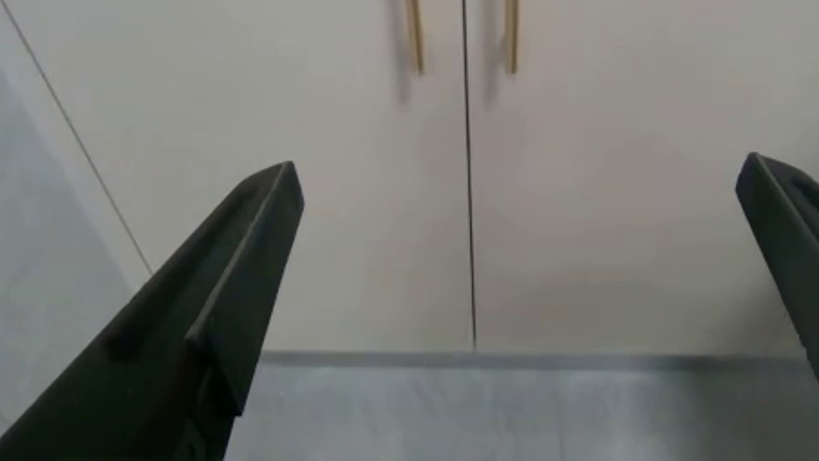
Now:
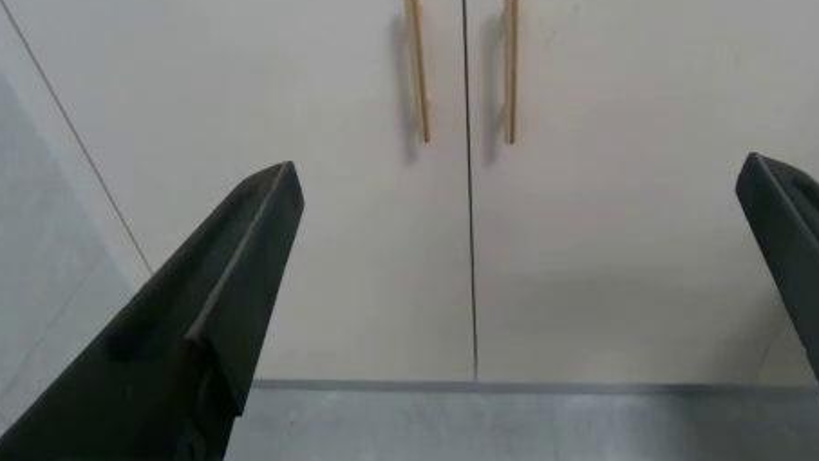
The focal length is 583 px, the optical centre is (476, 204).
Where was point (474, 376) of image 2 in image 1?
[473, 347]
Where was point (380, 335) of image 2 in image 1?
[373, 301]
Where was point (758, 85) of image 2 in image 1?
[780, 12]
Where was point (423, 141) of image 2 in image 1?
[418, 75]
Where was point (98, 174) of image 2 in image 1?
[68, 117]
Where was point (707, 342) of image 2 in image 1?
[720, 309]
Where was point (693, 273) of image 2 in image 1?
[706, 231]
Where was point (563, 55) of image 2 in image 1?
out of view
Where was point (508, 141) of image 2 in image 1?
[510, 74]
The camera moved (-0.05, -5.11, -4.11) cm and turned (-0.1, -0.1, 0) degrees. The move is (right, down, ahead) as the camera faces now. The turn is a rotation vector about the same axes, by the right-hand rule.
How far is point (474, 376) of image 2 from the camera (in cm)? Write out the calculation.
In image 1: (473, 347)
Lens distortion: small
Corrected for the turn = (473, 347) rotated by (0.1, 0.1, 0) degrees = (474, 346)
Parallax in y = 346 - 376 = -30 px
Pixels from centre = 346 - 204 = 142 px
Depth = (focal length · move down - pixels from centre · move ahead) / parallax = (583 · (-5.11) - 142 · (-4.11)) / (-30) = (-2979.13 - (-583.62)) / (-30) = -2395.51 / (-30) = 79.9 cm
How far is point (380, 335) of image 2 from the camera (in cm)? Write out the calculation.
In image 1: (373, 301)
Lens distortion: small
Corrected for the turn = (373, 301) rotated by (0.1, 0.1, 0) degrees = (374, 300)
Parallax in y = 300 - 335 = -35 px
Pixels from centre = 300 - 204 = 96 px
Depth = (focal length · move down - pixels from centre · move ahead) / parallax = (583 · (-5.11) - 96 · (-4.11)) / (-35) = (-2979.13 - (-394.56)) / (-35) = -2584.57 / (-35) = 73.8 cm
